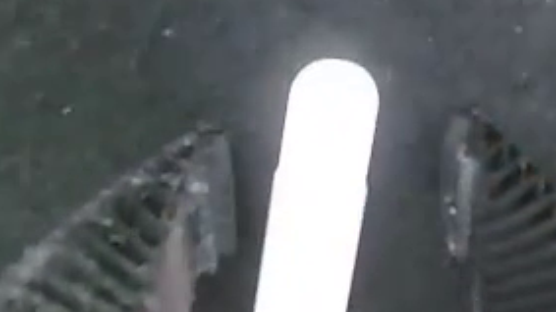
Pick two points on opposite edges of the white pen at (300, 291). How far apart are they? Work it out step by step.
Physical size ≈ 1.3 cm
Edge pixels: (258, 286), (348, 297)
Size in pixels = √((348 - 258)² + (297 - 286)²) = 91 px
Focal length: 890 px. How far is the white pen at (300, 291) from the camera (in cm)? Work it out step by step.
Distance from the camera = focal length · physical size / size in pixels = 890 · 1.3 / 91 = 12.7 cm
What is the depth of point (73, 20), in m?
0.12
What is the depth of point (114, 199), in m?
0.11
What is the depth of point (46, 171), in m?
0.12
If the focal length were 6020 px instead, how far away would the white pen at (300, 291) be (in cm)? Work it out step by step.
Distance from the camera = focal length · physical size / size in pixels = 6020 · 1.3 / 91 = 86.0 cm
